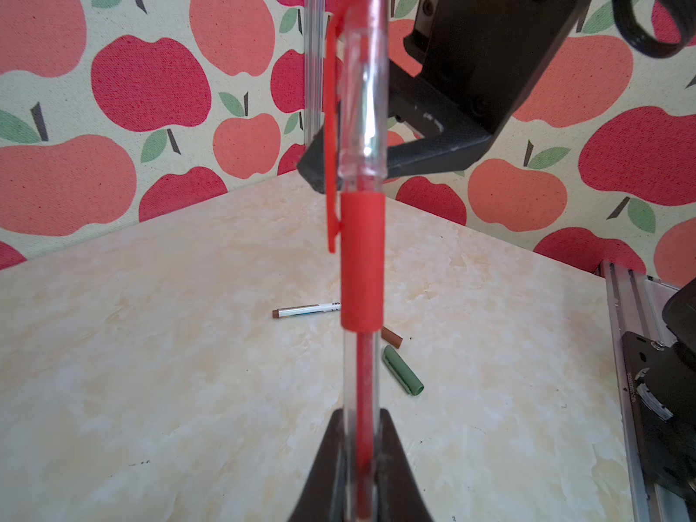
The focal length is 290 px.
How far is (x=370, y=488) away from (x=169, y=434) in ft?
0.857

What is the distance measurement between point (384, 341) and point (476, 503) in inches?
6.39

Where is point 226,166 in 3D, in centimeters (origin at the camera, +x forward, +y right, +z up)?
(66.1, -26.9, 19.8)

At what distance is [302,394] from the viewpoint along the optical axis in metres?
0.298

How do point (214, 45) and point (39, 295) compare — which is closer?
point (39, 295)

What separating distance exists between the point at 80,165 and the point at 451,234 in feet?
2.085

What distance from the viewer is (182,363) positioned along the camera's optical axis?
1.035 feet

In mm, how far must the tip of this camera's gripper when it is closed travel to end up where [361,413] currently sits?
28

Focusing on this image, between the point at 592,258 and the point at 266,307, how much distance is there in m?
0.617

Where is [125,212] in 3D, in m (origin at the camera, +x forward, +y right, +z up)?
(0.534, -0.392, 0.082)

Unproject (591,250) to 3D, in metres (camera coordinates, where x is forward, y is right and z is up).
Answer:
(0.552, 0.478, 0.019)

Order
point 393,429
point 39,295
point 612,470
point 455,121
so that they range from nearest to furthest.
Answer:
point 393,429 → point 455,121 → point 612,470 → point 39,295

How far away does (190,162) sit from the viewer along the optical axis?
0.597 m

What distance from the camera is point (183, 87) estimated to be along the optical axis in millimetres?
543

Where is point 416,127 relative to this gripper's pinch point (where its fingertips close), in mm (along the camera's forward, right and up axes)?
(39, 29, 107)

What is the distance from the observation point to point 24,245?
1.454 ft

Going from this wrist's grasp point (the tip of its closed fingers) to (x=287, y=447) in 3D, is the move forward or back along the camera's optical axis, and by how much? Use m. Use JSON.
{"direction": "forward", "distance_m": 0.164}

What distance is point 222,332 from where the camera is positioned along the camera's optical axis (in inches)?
13.77

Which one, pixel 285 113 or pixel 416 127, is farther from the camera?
pixel 285 113

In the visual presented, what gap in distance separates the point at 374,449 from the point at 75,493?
11.13 inches

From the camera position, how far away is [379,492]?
0.066 meters

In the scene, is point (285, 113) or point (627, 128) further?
point (285, 113)

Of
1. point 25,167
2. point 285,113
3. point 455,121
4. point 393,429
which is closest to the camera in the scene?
point 393,429

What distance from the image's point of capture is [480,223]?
2.155ft

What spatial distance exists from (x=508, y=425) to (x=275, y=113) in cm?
73.8

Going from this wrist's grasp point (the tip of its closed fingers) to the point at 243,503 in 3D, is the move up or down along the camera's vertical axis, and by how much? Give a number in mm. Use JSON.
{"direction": "down", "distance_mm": 122}

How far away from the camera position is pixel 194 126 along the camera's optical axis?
0.581 meters
